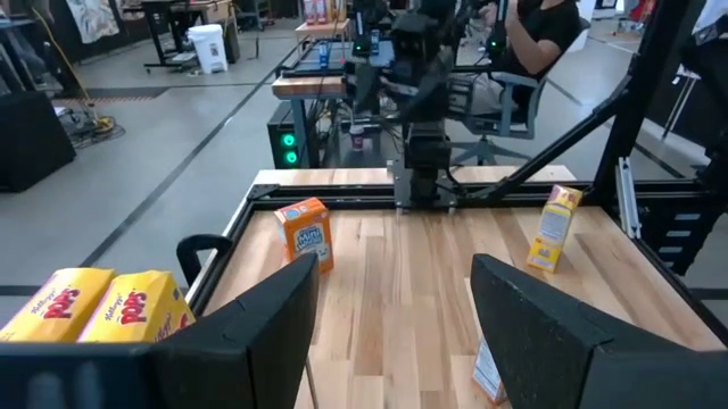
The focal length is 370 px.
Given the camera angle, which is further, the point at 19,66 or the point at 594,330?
the point at 19,66

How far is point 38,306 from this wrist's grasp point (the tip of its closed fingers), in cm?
23.9

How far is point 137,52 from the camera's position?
255.82 inches

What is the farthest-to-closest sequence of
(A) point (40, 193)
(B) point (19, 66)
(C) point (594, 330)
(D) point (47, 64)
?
1. (D) point (47, 64)
2. (B) point (19, 66)
3. (A) point (40, 193)
4. (C) point (594, 330)

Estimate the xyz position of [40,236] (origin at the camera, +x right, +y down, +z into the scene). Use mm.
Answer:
(-2030, 182, 2268)

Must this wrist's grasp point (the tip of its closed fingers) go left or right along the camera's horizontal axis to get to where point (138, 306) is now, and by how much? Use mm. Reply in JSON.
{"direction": "left", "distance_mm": 146}

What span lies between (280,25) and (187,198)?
221.58 inches

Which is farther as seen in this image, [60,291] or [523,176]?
[523,176]

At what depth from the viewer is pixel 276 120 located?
230.4cm

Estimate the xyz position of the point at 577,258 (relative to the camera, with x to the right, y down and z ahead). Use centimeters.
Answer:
(36.5, 8.8, 63.4)

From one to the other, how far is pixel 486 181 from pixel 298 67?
1377mm

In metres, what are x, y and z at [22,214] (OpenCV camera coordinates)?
(-2.370, 0.044, 2.510)

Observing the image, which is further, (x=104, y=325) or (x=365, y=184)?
(x=365, y=184)

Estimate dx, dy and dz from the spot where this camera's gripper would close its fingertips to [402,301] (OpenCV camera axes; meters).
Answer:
(0.045, 0.126, 0.460)

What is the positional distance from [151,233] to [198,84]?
11.956 ft

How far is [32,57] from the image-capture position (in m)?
3.712

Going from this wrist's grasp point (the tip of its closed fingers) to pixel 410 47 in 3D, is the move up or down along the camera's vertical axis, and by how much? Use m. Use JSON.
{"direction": "up", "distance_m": 0.226}

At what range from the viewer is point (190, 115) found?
4.106 m

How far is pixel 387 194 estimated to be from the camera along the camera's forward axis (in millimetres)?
819

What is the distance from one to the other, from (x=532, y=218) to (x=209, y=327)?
763 millimetres

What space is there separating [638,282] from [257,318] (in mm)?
692

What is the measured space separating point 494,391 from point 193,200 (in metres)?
2.536

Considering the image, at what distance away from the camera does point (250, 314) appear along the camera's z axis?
0.224 feet

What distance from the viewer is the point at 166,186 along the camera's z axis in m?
2.734

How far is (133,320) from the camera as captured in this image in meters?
0.210

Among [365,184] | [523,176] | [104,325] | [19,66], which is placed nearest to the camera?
[104,325]

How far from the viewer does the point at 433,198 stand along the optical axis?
0.769 metres
